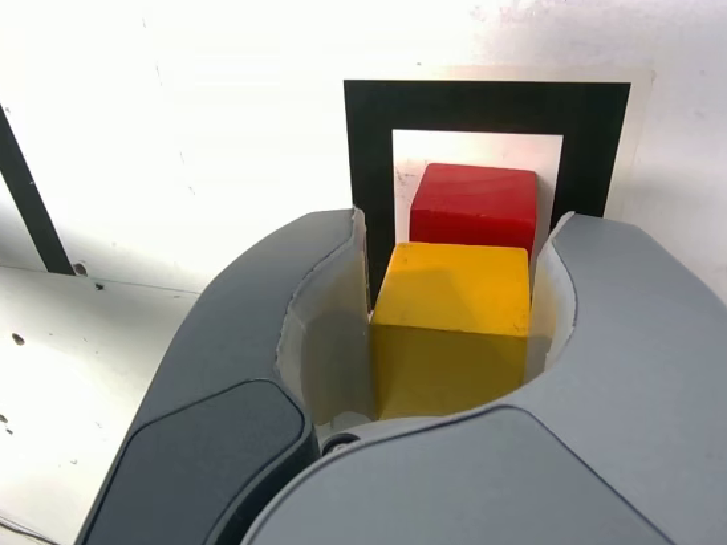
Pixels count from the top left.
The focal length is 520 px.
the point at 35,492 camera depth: 481 millimetres
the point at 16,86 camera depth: 231 millimetres
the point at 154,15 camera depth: 195 millimetres
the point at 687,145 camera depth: 171 millimetres
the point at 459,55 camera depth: 174 millimetres
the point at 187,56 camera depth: 201 millimetres
